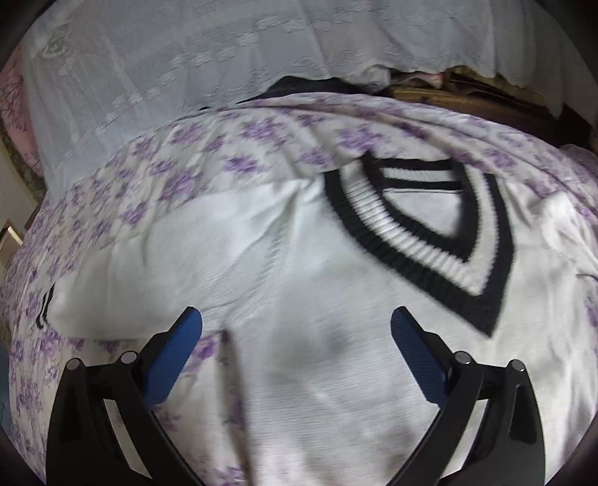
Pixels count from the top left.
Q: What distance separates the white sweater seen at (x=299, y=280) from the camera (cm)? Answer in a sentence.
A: The white sweater seen at (x=299, y=280) has a depth from the camera of 16.4cm.
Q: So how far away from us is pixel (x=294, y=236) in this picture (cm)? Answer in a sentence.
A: From the lens, pixel (x=294, y=236) is about 19.2cm away.
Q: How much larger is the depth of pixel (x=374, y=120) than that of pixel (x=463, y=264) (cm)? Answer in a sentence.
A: The front-to-back separation from pixel (x=463, y=264) back to pixel (x=374, y=120) is 15.1cm.
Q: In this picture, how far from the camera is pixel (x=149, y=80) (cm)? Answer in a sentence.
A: Looking through the camera, pixel (x=149, y=80) is about 38.1cm away.
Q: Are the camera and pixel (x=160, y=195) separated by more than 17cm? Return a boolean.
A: true
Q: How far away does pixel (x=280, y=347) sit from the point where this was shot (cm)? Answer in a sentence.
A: From the viewpoint of this photo, pixel (x=280, y=347) is 13.5cm away.
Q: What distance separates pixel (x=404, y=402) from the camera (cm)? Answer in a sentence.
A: Pixel (x=404, y=402) has a depth from the camera of 10.1cm.
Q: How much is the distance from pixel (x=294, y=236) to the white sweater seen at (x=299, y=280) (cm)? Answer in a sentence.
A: From pixel (x=294, y=236) to the white sweater seen at (x=299, y=280) it is 4.4cm.
